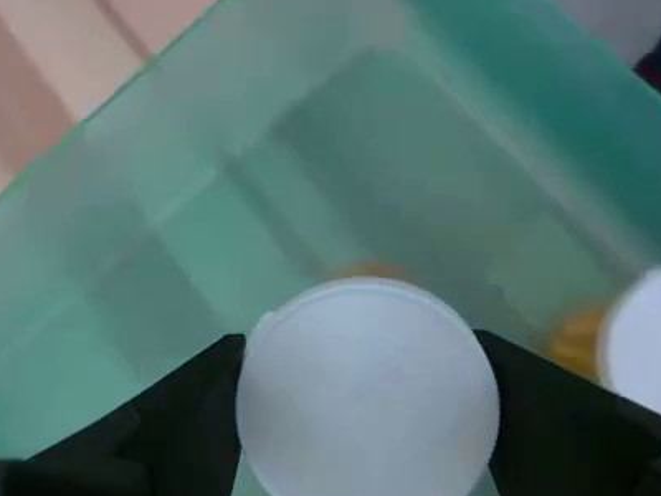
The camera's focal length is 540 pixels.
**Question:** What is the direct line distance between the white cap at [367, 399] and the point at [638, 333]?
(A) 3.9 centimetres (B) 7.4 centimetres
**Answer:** (B) 7.4 centimetres

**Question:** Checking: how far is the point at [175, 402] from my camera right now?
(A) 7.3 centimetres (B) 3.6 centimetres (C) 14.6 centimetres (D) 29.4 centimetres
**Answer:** (A) 7.3 centimetres

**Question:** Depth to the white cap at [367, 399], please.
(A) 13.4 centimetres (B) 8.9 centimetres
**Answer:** (B) 8.9 centimetres

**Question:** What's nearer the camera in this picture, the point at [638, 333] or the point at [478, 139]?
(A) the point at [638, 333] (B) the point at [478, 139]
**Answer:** (A) the point at [638, 333]

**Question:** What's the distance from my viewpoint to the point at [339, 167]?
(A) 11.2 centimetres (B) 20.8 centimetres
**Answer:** (B) 20.8 centimetres

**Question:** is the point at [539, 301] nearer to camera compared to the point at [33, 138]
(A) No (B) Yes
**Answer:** (B) Yes

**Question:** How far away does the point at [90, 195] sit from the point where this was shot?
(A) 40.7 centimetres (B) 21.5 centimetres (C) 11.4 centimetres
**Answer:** (B) 21.5 centimetres

